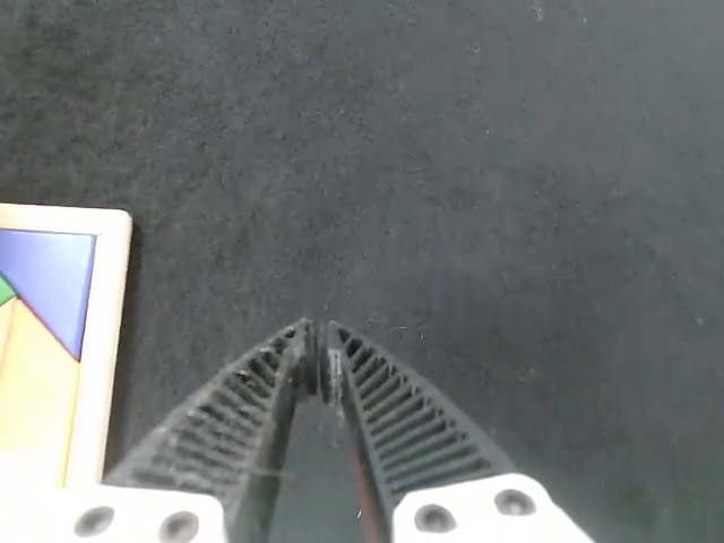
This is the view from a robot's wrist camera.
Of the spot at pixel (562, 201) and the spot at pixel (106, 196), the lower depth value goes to the spot at pixel (106, 196).
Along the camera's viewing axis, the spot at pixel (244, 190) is 224 mm out.
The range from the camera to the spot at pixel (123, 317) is 202 mm.
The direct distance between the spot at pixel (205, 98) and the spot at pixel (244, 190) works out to 47 mm.
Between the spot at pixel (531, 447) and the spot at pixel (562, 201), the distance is 115 mm.
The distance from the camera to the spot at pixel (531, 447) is 214 mm.
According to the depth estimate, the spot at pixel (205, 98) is 232 mm from the camera.
